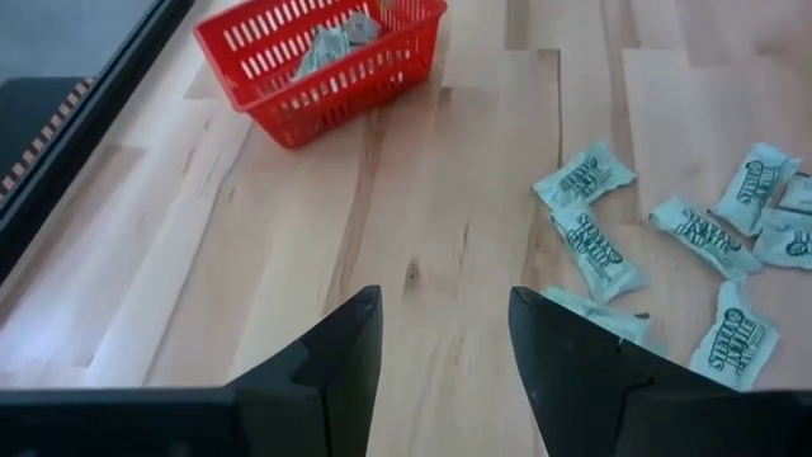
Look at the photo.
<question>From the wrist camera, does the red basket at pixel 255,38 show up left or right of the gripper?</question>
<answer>left</answer>
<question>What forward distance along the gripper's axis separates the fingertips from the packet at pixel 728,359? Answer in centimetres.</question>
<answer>approx. 6.0cm</answer>
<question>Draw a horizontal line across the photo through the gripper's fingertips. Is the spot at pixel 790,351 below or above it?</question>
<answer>below</answer>
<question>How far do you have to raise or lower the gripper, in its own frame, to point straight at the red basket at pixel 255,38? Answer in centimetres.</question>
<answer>8.8cm up</answer>
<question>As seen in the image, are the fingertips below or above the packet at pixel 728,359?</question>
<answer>above</answer>
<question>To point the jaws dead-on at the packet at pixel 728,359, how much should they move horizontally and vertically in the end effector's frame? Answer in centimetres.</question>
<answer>13.7cm to the right; 6.4cm down</answer>
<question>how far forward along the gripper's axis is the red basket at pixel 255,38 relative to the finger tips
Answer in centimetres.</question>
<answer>approx. 25.1cm</answer>
